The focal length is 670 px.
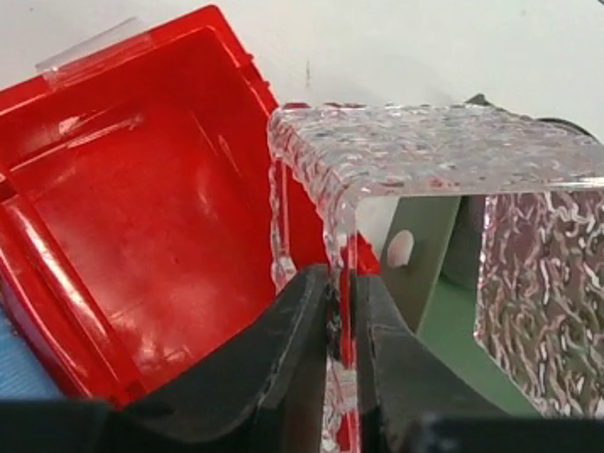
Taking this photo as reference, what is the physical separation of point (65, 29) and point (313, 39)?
13.8 centimetres

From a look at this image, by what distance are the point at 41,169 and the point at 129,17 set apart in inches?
3.78

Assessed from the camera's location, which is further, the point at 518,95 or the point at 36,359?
the point at 518,95

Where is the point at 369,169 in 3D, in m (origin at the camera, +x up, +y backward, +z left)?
(0.011, -0.134, -0.014)

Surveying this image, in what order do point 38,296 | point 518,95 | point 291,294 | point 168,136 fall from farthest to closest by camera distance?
point 518,95, point 168,136, point 38,296, point 291,294

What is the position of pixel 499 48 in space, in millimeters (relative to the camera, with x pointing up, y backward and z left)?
(124, -449, -137)

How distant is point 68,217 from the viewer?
1.084 ft

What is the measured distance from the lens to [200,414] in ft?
0.239

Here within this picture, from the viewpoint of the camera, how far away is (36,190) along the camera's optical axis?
0.327 metres

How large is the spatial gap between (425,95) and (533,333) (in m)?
0.241

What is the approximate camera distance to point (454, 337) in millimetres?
394

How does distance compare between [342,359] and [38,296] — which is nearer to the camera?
[342,359]

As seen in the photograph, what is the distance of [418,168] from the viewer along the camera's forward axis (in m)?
0.137

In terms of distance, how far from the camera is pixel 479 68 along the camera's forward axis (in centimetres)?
43.9

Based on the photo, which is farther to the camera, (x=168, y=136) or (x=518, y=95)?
(x=518, y=95)

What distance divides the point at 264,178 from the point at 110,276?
88 millimetres

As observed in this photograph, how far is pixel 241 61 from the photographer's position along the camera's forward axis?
29.7 centimetres

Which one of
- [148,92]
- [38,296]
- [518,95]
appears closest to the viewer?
[38,296]

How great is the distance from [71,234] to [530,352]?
0.726 ft

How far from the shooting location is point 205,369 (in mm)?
92

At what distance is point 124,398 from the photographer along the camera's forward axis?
0.262 m

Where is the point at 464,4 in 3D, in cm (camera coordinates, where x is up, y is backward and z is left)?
(15.3, -44.4, -11.1)

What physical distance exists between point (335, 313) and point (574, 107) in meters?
0.394
